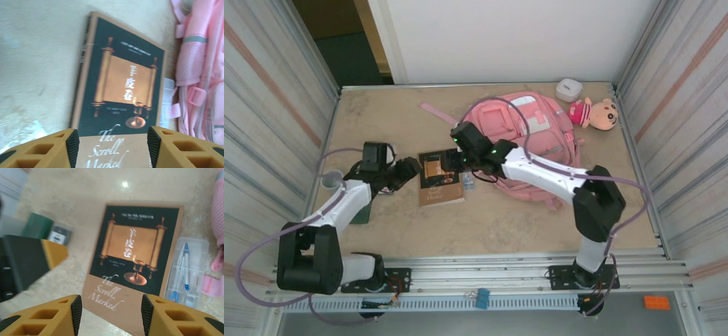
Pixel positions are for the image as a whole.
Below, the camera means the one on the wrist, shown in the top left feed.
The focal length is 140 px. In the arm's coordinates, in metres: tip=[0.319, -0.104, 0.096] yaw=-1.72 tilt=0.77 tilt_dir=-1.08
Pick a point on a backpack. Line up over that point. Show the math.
Backpack: at (199, 66)
Spot straight below the gripper: (71, 113)
Error right in the picture ≈ 0.223 m
Error up in the picture ≈ 0.060 m
Picture right, in the arm's axes = (cos(yaw), sin(yaw)) = (cos(-1.72), sin(-1.72)) = (-0.149, -0.989)
Picture up, in the arm's axes = (-sin(yaw), cos(yaw)) = (0.989, -0.149)
Move = error right * picture right + error up * picture up = 0.223 * (-0.149, -0.989) + 0.060 * (0.989, -0.149) = (0.026, -0.229) m
Goal = tip + move = (0.319, -0.104) + (0.026, -0.229) = (0.345, -0.333) m
Length of the move = sqrt(0.026^2 + (-0.229)^2) = 0.230 m
Lined up before moving (within 0.02 m)? 0.230 >= 0.02, so no
